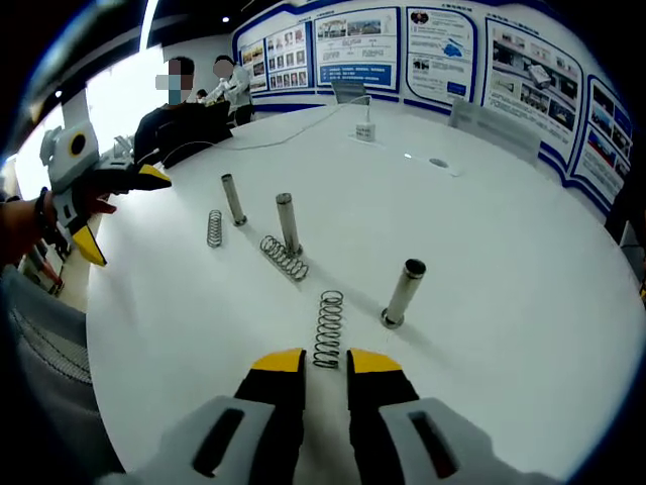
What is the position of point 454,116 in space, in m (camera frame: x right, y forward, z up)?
(0.554, 0.669, 0.575)

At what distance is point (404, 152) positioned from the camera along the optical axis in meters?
0.38

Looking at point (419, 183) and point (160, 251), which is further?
point (419, 183)

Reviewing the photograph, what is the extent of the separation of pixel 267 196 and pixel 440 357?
25.1 cm

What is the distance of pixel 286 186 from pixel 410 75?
215.5cm

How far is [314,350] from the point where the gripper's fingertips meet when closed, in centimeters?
1.3

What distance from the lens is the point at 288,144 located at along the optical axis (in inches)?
16.09

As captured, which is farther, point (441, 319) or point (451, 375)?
point (441, 319)

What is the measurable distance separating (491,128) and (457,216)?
2.567ft

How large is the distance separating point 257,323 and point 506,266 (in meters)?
0.24

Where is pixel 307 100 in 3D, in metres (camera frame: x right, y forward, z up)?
(-0.286, 2.525, 2.144)

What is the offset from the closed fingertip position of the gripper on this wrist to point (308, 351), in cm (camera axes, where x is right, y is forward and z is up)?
(-1.6, 0.0, -0.4)

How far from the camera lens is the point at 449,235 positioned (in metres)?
0.20

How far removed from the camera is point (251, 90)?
316.0 centimetres

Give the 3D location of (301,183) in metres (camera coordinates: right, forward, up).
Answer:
(-0.035, 0.279, 0.090)

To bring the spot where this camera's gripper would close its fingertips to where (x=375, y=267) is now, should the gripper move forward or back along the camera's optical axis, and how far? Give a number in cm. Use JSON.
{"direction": "forward", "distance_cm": 4.8}

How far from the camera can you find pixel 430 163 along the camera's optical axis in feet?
1.12

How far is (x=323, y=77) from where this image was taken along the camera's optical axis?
2092 millimetres

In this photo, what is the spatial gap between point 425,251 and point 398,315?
8.6cm

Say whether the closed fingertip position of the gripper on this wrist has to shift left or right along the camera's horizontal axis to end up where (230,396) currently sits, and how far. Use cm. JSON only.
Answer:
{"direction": "left", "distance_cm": 6.5}

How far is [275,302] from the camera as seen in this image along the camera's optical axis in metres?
0.15

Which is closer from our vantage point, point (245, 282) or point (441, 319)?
point (441, 319)

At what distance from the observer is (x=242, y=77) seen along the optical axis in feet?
5.46

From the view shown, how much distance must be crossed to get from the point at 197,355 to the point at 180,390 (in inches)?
1.28

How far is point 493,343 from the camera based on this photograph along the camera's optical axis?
4.51 inches

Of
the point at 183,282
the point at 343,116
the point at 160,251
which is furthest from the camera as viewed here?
the point at 343,116

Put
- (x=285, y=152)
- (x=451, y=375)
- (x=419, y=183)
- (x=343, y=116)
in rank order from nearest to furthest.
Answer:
1. (x=451, y=375)
2. (x=419, y=183)
3. (x=285, y=152)
4. (x=343, y=116)
